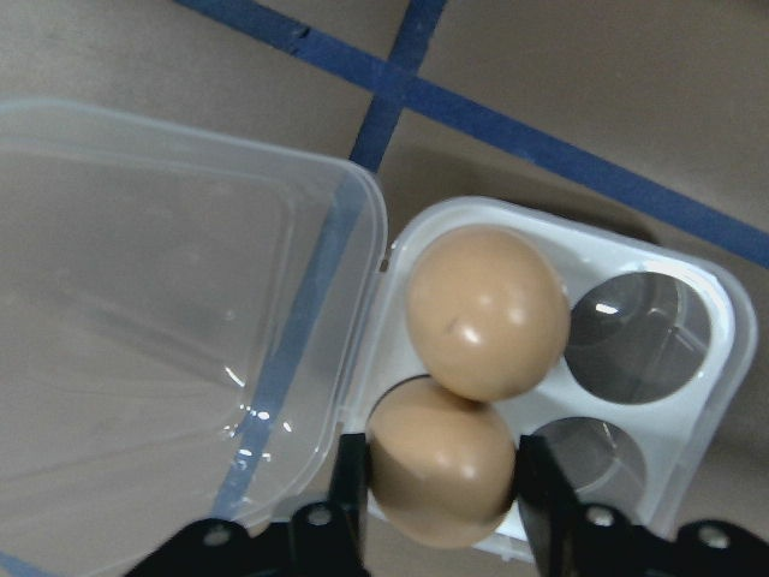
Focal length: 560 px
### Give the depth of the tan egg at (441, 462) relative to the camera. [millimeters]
136 millimeters.

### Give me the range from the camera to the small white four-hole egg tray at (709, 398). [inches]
6.2 inches.

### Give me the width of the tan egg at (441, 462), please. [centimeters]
4.1 centimeters.

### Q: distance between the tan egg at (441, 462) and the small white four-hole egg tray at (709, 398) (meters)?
0.082 meters.

